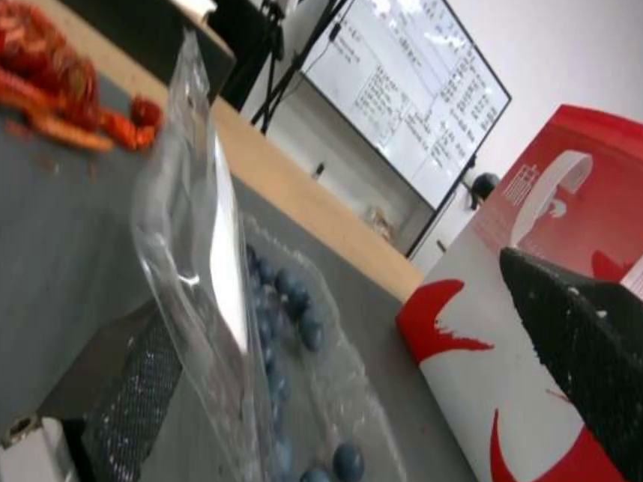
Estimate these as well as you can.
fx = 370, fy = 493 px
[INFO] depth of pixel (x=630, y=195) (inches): 12
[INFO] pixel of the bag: (x=455, y=395)
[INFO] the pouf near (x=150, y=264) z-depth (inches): Not in this picture
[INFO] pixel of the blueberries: (x=312, y=336)
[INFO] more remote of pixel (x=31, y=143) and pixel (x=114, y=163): pixel (x=114, y=163)
